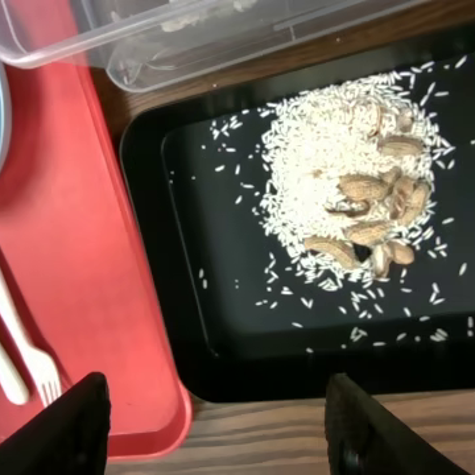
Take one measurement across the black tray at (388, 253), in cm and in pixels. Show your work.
Real size ≈ 19.6 cm
Endpoints: (377, 50), (396, 391)
Size in the image = √((396 − 377)² + (391 − 50)²) = 342 px
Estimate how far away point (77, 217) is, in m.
0.31
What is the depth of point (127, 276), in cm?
31.0
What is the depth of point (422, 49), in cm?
22.4
